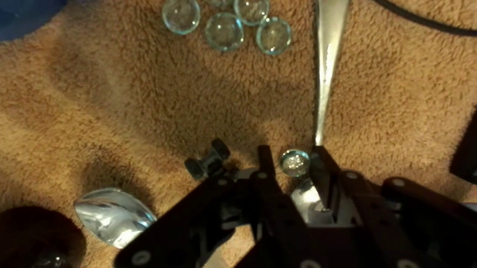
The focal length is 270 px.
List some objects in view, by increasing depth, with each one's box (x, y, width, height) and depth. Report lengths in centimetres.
1. silver spoon: [315, 0, 35, 146], 14.6 cm
2. dark brown round object: [0, 207, 86, 61], 14.6 cm
3. silver spoon: [74, 188, 83, 61], 15.1 cm

